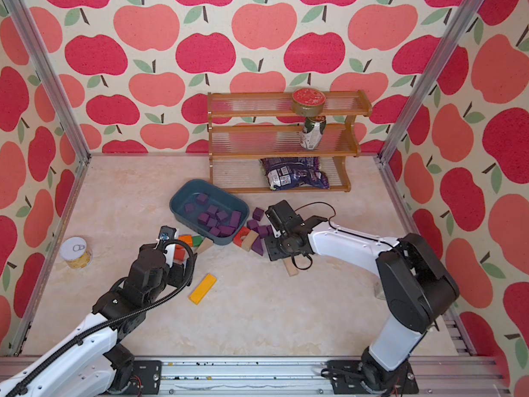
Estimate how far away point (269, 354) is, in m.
0.794
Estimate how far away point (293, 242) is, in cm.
70.3
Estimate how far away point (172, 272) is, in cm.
73.3
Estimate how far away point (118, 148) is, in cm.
125.4
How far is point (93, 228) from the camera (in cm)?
102.7
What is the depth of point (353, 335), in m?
0.827
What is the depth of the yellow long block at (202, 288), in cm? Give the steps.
Endpoints: (190, 300), (215, 276)
Real size ~ 9.5 cm
Size in pixels = sqrt((215 - 190)**2 + (300 - 276)**2) = 35 px
Focal length ~ 310 px
Distance from the camera = focal length * real size / size in pixels = 310 * 9.5 / 35 = 84.1 cm
